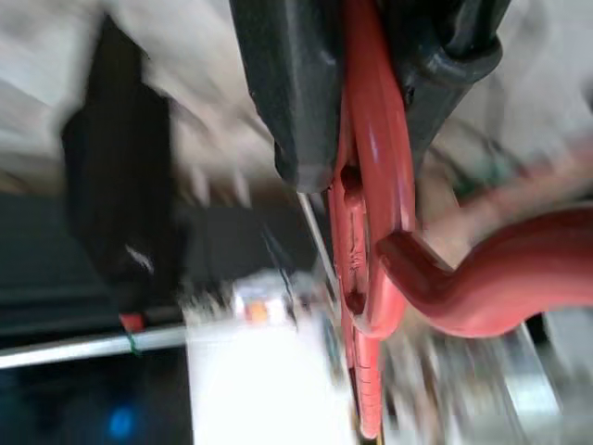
how far away is the surface at <563, 256> from the camera in this shot
(A) 2.8 cm (B) 4.8 cm
Answer: B
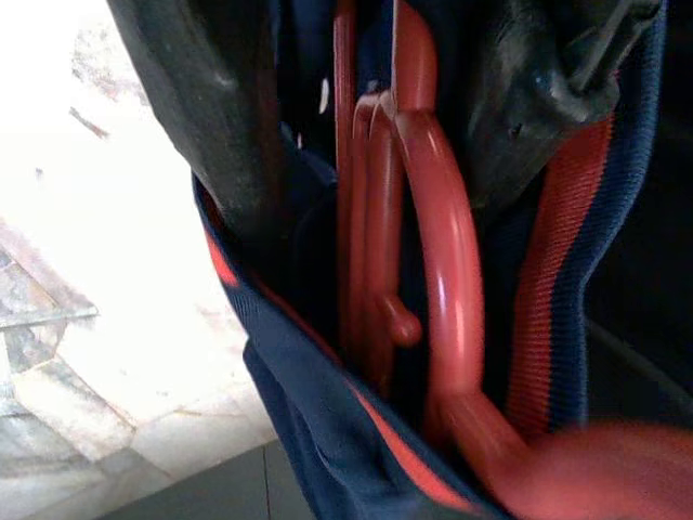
how far away is the surface at <526, 186> from the camera in this shot
(A) 1.7 cm (B) 7.5 cm (C) 0.8 cm (D) 3.6 cm
Answer: B
